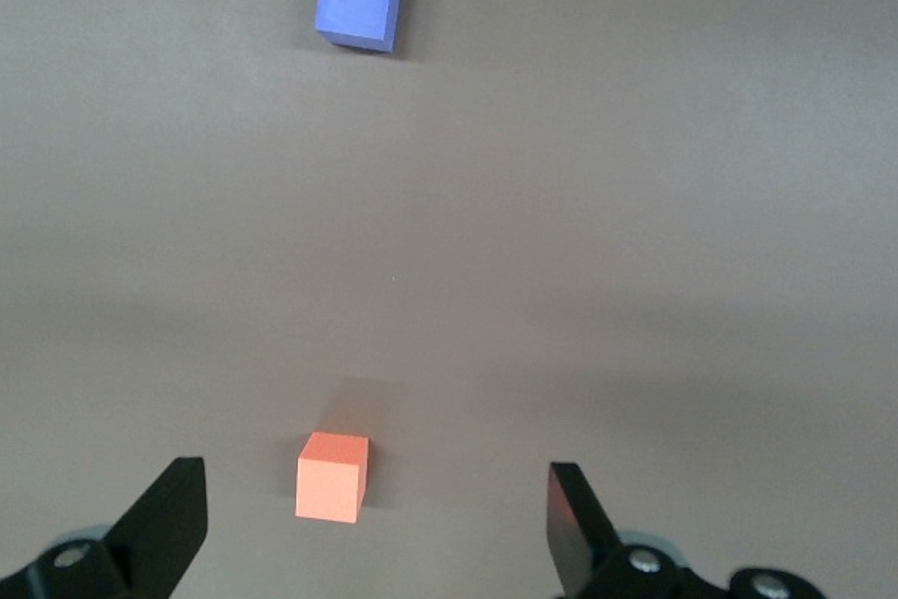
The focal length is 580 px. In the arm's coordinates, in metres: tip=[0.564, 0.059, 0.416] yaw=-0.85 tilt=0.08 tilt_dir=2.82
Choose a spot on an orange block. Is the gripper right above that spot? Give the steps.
Orange block: at (331, 468)
Spot straight below the gripper: (435, 254)
Offset right in the image: about -0.102 m
Offset up in the image: about -0.204 m
Image right, in the arm's axes = (cos(yaw), sin(yaw)) = (cos(-0.85), sin(-0.85)) = (0.660, -0.751)
Image up, in the arm's axes = (-sin(yaw), cos(yaw)) = (0.751, 0.660)
Move = offset right * image right + offset up * image up = -0.102 * (0.660, -0.751) + (-0.204) * (0.751, 0.660) = (-0.221, -0.058) m
Target = tip + move = (0.564, 0.059) + (-0.221, -0.058) = (0.343, 0.001) m
Length of the move = sqrt((-0.221)^2 + (-0.058)^2) = 0.228 m
Lined up (within 0.02 m)? 0.228 >= 0.02, so no
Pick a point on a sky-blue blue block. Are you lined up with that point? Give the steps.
Sky-blue blue block: at (358, 3)
Spot straight below the gripper: (435, 254)
Offset right in the image: about -0.060 m
Offset up in the image: about 0.220 m
Image right, in the arm's axes = (cos(yaw), sin(yaw)) = (cos(-0.85), sin(-0.85)) = (0.660, -0.751)
Image up, in the arm's axes = (-sin(yaw), cos(yaw)) = (0.751, 0.660)
Move = offset right * image right + offset up * image up = -0.060 * (0.660, -0.751) + 0.220 * (0.751, 0.660) = (0.126, 0.190) m
Target = tip + move = (0.564, 0.059) + (0.126, 0.190) = (0.690, 0.249) m
Length of the move = sqrt(0.126^2 + 0.190^2) = 0.228 m
Lined up (within 0.02 m)? 0.228 >= 0.02, so no
